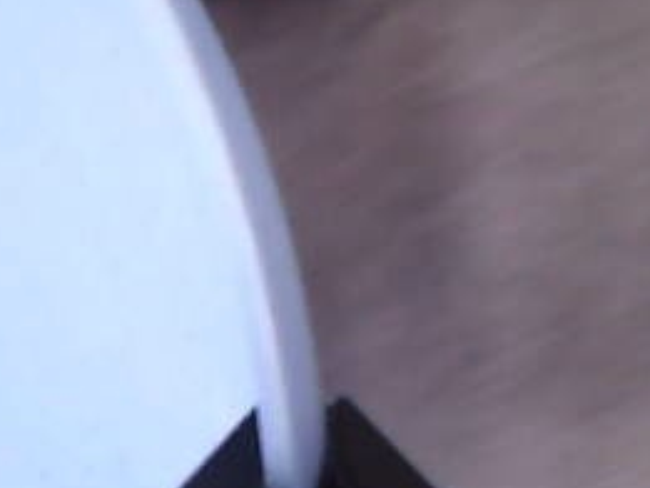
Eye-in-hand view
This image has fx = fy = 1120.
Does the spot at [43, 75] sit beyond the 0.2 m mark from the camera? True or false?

False.

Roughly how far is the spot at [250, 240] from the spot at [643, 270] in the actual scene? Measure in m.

~0.139 m.

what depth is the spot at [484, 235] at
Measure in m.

~0.233 m.

